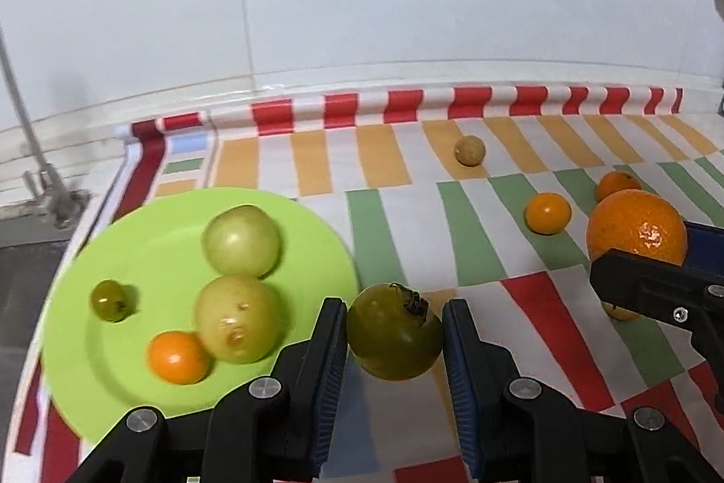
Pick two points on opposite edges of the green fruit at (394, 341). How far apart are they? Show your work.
True span ≈ 2.9 cm
Endpoints: (394, 283), (394, 381)
Span in pixels = 381 - 283 = 98 px
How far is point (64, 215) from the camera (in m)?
0.327
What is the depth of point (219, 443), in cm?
6.1
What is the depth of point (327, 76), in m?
0.417
